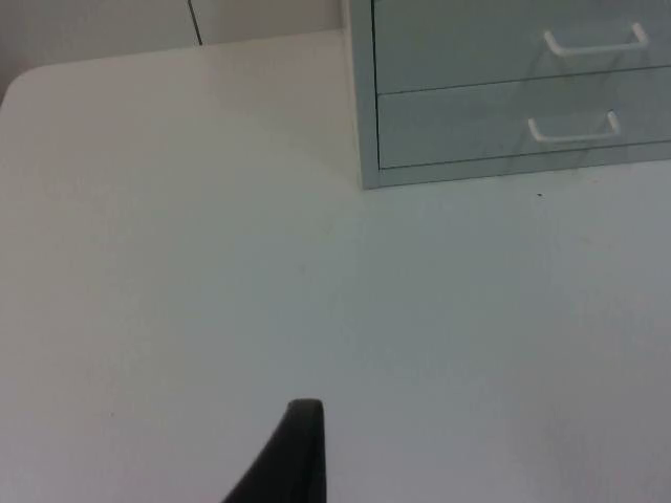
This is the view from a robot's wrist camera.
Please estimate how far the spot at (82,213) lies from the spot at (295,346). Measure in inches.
9.9 inches.

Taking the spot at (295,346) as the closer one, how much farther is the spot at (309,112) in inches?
7.4 inches.

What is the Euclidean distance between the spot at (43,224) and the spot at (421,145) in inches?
13.4 inches.

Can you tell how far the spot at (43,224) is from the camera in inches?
22.7 inches.

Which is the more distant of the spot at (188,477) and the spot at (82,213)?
The spot at (82,213).

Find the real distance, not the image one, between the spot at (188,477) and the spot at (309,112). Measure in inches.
15.2 inches.

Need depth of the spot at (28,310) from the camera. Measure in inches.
20.2 inches.

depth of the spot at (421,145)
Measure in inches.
21.2 inches.

